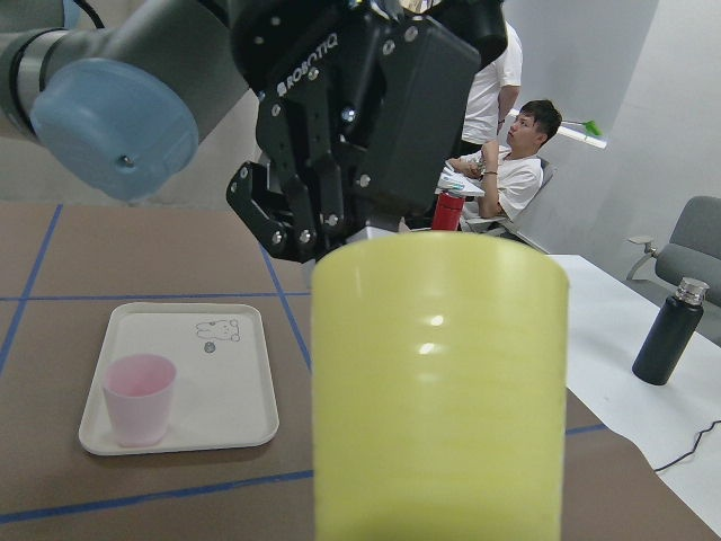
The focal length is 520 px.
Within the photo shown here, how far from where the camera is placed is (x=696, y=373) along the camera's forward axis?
3.768ft

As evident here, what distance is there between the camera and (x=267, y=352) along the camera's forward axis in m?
0.785

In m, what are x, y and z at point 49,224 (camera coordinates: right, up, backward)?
(-0.618, 0.087, -1.028)

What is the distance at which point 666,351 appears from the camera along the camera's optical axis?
1050mm

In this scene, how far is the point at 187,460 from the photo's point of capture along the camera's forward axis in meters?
0.581

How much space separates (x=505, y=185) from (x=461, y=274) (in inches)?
97.03

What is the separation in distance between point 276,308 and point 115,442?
0.365 meters

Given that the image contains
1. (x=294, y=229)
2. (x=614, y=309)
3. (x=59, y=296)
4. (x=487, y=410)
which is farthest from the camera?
(x=614, y=309)

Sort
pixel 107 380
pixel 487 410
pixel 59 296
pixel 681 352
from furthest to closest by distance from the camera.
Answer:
pixel 681 352 → pixel 59 296 → pixel 107 380 → pixel 487 410

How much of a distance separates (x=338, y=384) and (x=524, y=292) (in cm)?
5.7

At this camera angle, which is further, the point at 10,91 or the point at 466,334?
the point at 10,91

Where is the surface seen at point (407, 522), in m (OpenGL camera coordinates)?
(0.013, -0.072, -0.147)

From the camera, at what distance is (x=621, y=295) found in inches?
57.62

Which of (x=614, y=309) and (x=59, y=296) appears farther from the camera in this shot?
(x=614, y=309)

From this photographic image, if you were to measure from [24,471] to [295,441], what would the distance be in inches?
11.21

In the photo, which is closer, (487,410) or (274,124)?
(487,410)

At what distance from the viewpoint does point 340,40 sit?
0.203 metres

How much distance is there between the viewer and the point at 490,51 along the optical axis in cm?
23.3

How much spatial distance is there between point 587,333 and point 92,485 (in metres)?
1.072

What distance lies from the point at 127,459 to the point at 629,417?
852 millimetres

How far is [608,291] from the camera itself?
1.473 m

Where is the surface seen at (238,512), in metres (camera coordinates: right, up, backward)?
(-0.127, -0.249, -0.533)

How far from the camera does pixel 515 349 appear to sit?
136mm
